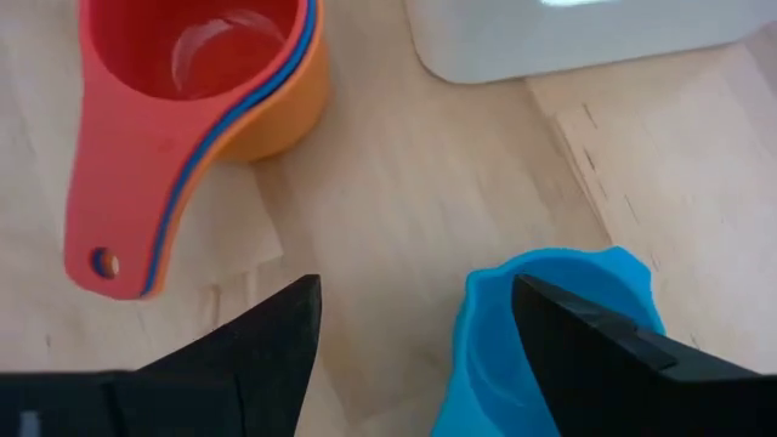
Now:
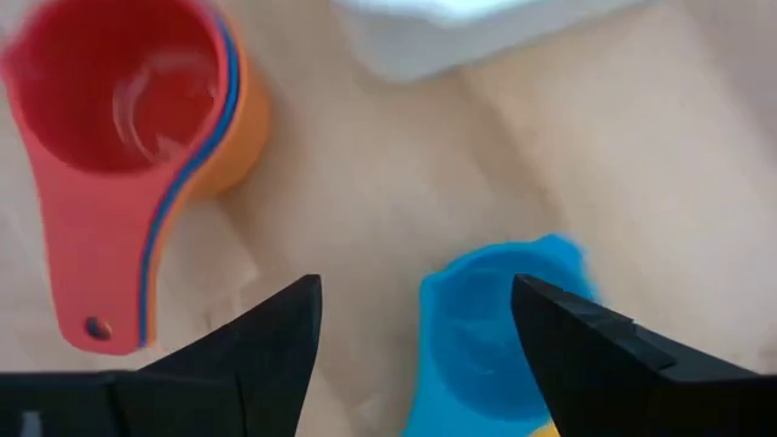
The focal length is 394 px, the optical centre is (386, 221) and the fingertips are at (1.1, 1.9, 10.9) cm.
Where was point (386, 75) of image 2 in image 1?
[447, 77]
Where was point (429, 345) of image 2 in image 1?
[466, 349]
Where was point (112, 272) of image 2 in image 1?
[135, 202]
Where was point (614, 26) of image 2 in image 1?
[687, 65]
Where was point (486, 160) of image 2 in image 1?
[539, 173]
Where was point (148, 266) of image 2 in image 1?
[176, 201]
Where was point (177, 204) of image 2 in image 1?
[220, 145]
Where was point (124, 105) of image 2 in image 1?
[186, 48]
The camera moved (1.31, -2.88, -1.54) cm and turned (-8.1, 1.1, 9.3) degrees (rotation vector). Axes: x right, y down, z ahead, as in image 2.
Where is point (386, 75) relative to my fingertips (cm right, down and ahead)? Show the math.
In image 1: (447, 77)
Lens distortion: small
Without the rotation = (447, 77) rotated by (8.1, -1.1, -9.3) degrees = (413, 2)
Parallax in y = 2 - 75 = -73 px
Pixels from centre = 2 - 221 = -219 px
Depth = (focal length · move down - pixels from centre · move ahead) / parallax = (394 · (-2.88) - (-219) · (-1.54)) / (-73) = (-1134.72 - 337.26) / (-73) = -1471.98 / (-73) = 20.2 cm
Right of the camera = (x - centre x) · depth / focal length = (386 - 386) · 20.2 / 394 = 0.0 cm
Down from the camera = (y - centre y) · depth / focal length = (75 - 221) · 20.2 / 394 = -7.5 cm
Offset = (right, down, depth) - fingertips = (0.0, -7.5, 20.2) - (1.1, 1.9, 10.9) = (-1.1, -9.4, 9.3) cm
Would closing now pinch that exact spot? no
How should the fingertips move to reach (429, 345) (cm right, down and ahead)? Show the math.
In image 1: (466, 349)
Lens distortion: small
Without the rotation = (466, 349) rotated by (8.1, -1.1, -9.3) degrees = (470, 276)
Parallax in y = 276 - 345 = -69 px
Pixels from centre = 276 - 221 = 55 px
Depth = (focal length · move down - pixels from centre · move ahead) / parallax = (394 · (-2.88) - 55 · (-1.54)) / (-69) = (-1134.72 - (-84.7)) / (-69) = -1050.02 / (-69) = 15.2 cm
Right of the camera = (x - centre x) · depth / focal length = (429 - 386) · 15.2 / 394 = 1.7 cm
Down from the camera = (y - centre y) · depth / focal length = (345 - 221) · 15.2 / 394 = 4.8 cm
Offset = (right, down, depth) - fingertips = (1.7, 4.8, 15.2) - (1.1, 1.9, 10.9) = (0.6, 2.9, 4.3) cm
Would closing now pinch that exact spot? no
